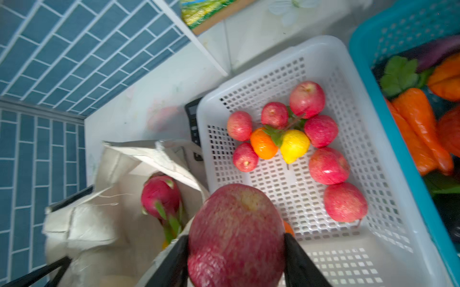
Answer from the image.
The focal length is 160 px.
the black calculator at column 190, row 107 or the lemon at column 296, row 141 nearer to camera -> The lemon
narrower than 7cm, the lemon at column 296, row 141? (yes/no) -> Yes
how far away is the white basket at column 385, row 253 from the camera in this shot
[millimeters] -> 234mm
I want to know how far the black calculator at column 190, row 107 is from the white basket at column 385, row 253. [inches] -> 17.9in
